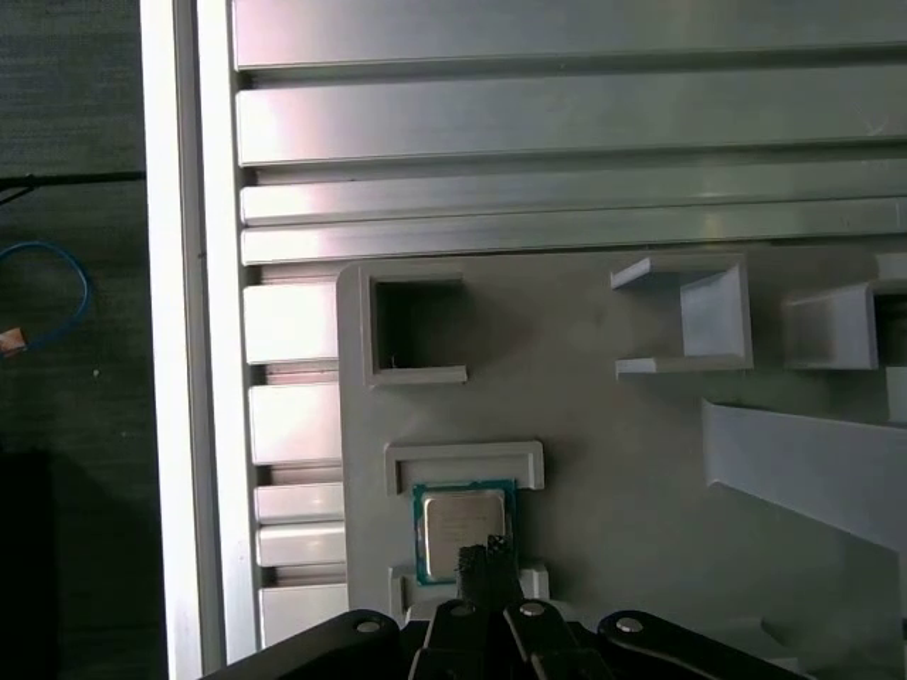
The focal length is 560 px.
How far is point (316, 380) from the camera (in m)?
0.225
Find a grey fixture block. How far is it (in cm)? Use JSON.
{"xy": [710, 282], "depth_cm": 19.7}
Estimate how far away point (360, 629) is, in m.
0.103
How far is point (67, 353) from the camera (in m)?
1.060
